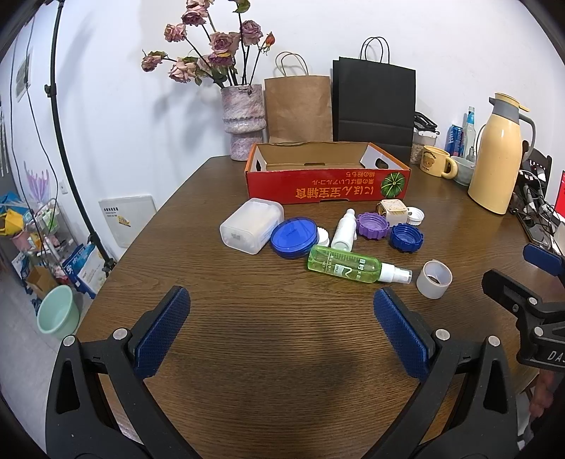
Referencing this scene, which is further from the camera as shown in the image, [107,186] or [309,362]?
[107,186]

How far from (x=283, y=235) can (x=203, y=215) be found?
179 millimetres

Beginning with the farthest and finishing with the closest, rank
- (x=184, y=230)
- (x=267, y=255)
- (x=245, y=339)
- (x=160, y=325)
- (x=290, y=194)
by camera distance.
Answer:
1. (x=290, y=194)
2. (x=184, y=230)
3. (x=267, y=255)
4. (x=245, y=339)
5. (x=160, y=325)

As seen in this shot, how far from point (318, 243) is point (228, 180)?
32.7cm

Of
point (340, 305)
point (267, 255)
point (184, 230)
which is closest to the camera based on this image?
point (340, 305)

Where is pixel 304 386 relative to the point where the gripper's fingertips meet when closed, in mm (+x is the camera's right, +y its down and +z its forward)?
(21, 105, 18)

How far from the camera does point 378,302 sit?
101mm

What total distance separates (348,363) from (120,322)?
0.261 meters

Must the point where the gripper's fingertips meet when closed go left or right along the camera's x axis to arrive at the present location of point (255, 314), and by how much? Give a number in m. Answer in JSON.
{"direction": "left", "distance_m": 0.027}

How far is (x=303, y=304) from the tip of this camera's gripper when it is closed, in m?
0.111

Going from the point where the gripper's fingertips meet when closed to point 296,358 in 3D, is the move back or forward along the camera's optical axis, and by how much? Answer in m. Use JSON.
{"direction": "forward", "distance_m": 0.042}

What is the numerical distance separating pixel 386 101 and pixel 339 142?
207 millimetres

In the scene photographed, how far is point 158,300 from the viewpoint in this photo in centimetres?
22.7

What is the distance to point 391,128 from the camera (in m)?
0.551

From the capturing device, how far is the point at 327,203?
406 mm

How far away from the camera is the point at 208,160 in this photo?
696 mm

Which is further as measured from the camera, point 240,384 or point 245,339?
point 245,339

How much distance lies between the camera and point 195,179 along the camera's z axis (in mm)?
548

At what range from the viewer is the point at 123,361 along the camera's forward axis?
0.045 meters

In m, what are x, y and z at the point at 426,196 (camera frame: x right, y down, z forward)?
(0.338, -0.062, 0.421)

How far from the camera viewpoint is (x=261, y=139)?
0.644 meters

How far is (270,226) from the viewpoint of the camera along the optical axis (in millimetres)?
304

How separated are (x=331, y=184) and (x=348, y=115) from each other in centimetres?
30.7

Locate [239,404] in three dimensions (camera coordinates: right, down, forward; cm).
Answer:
(-3.5, 15.3, 13.5)

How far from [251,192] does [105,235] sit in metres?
1.196

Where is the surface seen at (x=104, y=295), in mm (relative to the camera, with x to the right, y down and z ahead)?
(-255, 104, 225)

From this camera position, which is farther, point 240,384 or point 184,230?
point 184,230
